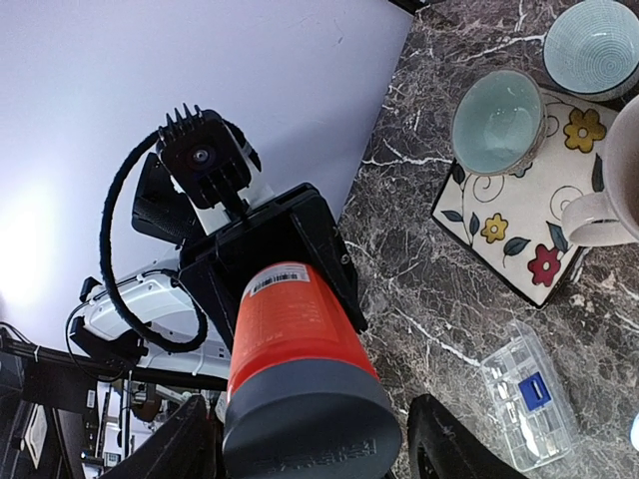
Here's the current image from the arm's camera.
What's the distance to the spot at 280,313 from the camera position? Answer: 11.7 cm
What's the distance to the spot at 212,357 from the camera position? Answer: 49.2 cm
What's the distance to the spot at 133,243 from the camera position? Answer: 63.5 cm
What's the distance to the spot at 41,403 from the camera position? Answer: 66.8 cm
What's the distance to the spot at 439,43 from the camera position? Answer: 49.0 cm
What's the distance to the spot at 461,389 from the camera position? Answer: 34.3 cm
